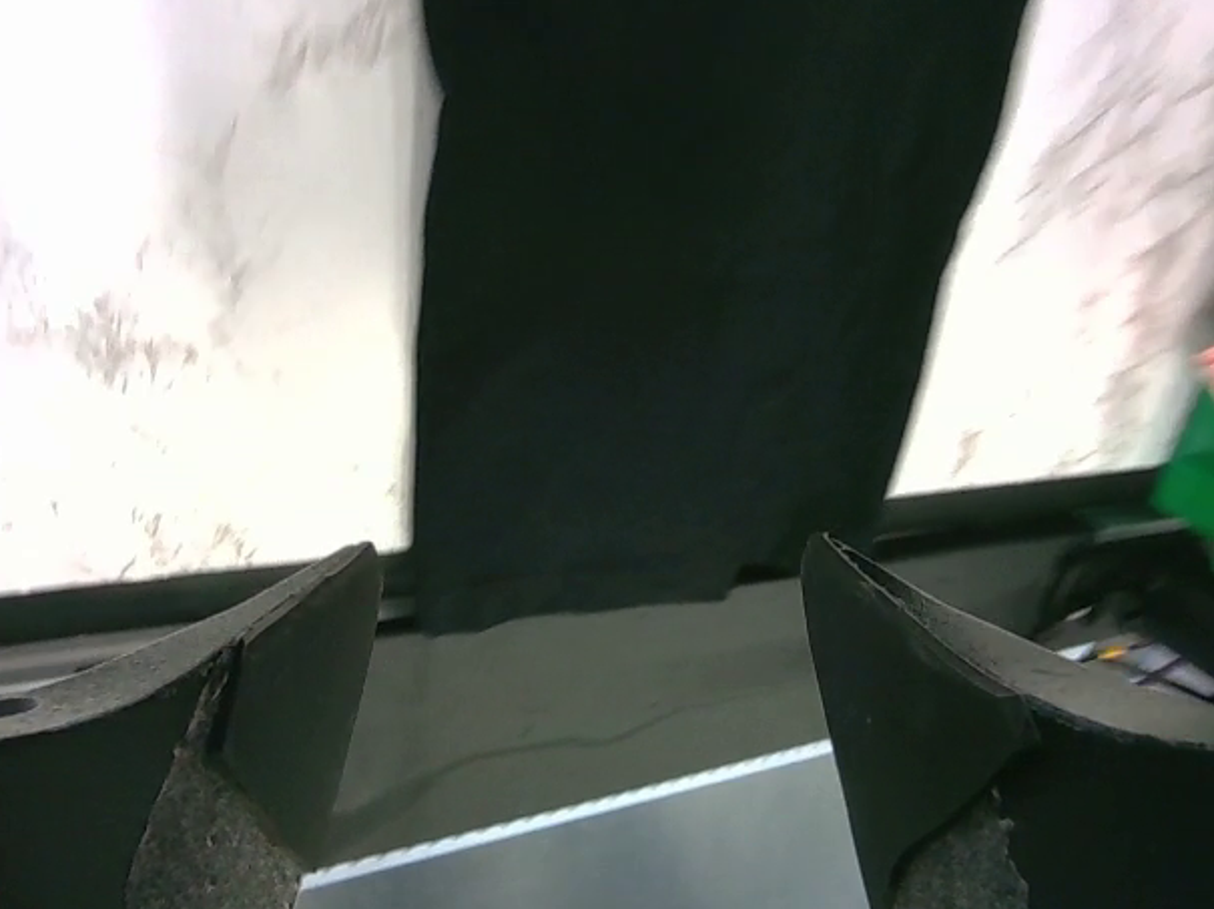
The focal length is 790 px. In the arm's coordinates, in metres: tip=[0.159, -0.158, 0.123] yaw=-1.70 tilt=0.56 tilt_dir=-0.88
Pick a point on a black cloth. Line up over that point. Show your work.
Black cloth: pixel (701, 189)
Going straight down, the gripper lands at: (445, 370)
Offset right in the image: about 0.084 m
Offset up in the image: about 0.049 m
Image right, in the arm's axes = (cos(yaw), sin(yaw)) = (cos(-1.70), sin(-1.70)) = (-0.129, -0.992)
Image up, in the arm's axes = (-sin(yaw), cos(yaw)) = (0.992, -0.129)
Move = offset right * image right + offset up * image up = 0.084 * (-0.129, -0.992) + 0.049 * (0.992, -0.129) = (0.038, -0.090) m
Goal = tip + move = (0.159, -0.158) + (0.038, -0.090) = (0.197, -0.248) m
Length of the move = sqrt(0.038^2 + (-0.090)^2) = 0.098 m
Already lined up (within 0.02 m)? 0.098 >= 0.02, so no
